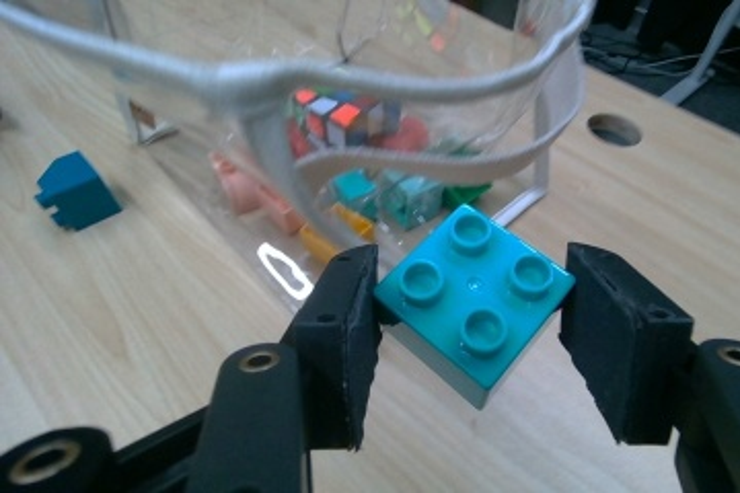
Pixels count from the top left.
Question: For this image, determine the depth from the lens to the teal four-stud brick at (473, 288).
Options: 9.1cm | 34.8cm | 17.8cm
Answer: 9.1cm

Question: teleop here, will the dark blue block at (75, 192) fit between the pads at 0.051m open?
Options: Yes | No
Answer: Yes

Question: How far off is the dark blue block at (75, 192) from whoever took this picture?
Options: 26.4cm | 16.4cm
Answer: 26.4cm

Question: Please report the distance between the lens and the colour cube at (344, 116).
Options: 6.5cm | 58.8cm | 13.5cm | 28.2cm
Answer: 28.2cm

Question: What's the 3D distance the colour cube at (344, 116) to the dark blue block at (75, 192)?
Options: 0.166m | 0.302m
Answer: 0.166m

